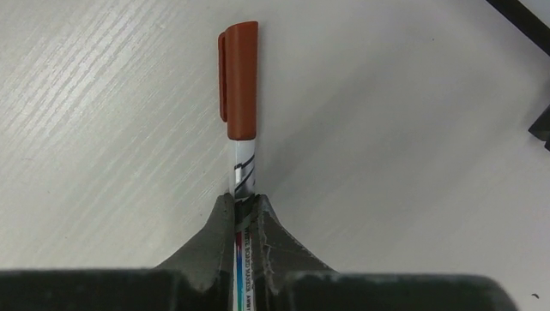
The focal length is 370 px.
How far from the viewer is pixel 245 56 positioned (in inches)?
5.17

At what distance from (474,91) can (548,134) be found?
3.3 cm

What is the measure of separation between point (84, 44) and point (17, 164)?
2.12 inches

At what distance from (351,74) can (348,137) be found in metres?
0.03

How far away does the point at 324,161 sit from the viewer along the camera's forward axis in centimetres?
15.3

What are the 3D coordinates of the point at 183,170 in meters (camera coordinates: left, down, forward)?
(0.037, 0.006, 0.146)

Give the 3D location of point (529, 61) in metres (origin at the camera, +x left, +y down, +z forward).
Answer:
(-0.102, -0.038, 0.156)

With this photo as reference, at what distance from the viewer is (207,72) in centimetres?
13.9

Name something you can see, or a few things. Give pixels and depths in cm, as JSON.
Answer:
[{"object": "thin marker", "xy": [239, 82], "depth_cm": 13.3}]

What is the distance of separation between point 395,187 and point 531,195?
64 millimetres

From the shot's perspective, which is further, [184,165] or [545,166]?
[545,166]

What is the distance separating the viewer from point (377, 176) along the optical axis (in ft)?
0.52

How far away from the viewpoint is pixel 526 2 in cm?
11.9

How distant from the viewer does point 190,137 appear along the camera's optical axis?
143 millimetres

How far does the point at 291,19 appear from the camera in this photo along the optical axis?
0.455ft

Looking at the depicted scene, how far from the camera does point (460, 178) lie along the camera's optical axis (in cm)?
16.4

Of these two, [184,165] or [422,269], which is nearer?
[184,165]
